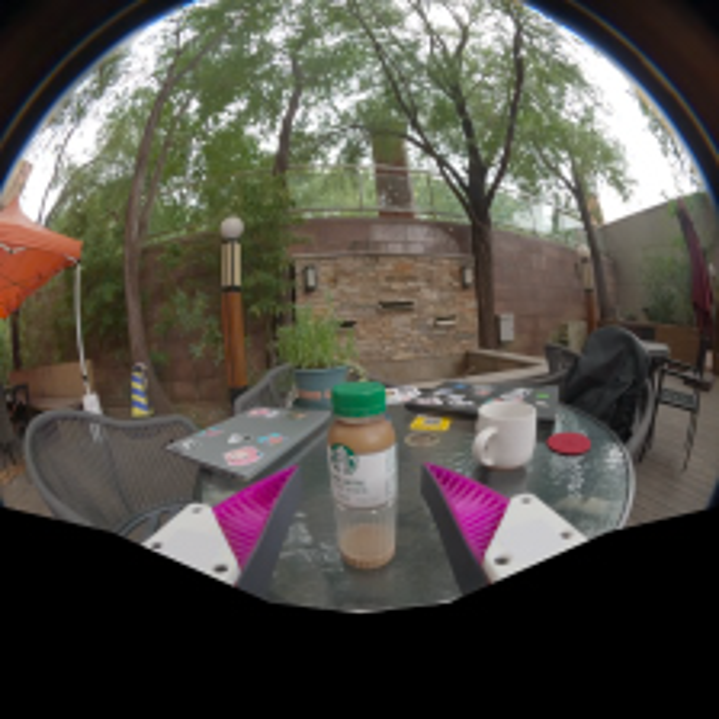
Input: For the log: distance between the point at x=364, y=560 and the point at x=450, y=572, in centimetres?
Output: 7.8 cm
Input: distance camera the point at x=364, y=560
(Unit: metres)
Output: 0.197 m
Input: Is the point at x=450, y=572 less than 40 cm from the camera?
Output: Yes
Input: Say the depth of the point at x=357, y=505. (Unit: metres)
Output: 0.189 m
